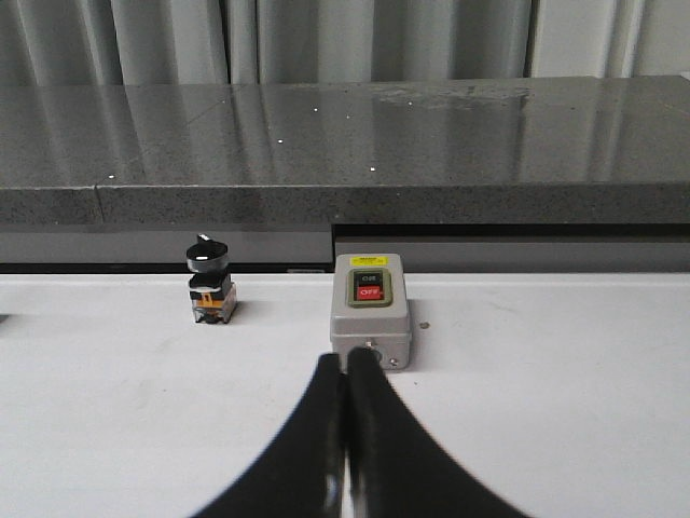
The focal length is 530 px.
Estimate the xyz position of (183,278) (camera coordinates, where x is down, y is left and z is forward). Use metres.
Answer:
(0.033, 0.160, 0.540)

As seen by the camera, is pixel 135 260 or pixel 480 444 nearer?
pixel 480 444

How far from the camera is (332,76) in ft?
3.69

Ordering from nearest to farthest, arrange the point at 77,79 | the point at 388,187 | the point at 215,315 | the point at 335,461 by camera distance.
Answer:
the point at 335,461, the point at 215,315, the point at 388,187, the point at 77,79

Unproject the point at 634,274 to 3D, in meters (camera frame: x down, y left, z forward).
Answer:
(0.028, -0.287, 0.524)

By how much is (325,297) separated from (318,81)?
0.76 metres

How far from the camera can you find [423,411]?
36.4 cm

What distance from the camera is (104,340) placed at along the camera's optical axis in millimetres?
449

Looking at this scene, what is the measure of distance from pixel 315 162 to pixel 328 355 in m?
0.47

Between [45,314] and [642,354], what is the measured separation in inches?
19.95

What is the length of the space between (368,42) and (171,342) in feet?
2.65

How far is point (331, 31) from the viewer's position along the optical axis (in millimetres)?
1088

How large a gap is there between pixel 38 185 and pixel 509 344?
45.9 centimetres

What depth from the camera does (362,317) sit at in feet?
1.25

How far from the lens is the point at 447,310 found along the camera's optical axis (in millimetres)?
476

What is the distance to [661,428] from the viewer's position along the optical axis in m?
0.34

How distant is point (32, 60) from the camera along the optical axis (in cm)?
110.5

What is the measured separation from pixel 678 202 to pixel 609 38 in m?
0.66

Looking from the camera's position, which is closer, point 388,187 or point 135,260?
point 388,187

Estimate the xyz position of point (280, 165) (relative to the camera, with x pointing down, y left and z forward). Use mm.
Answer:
(-85, 64, 561)

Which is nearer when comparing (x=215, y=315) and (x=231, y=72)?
(x=215, y=315)

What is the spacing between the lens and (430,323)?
45.8 cm

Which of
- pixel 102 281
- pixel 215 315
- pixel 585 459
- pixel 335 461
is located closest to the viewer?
pixel 335 461
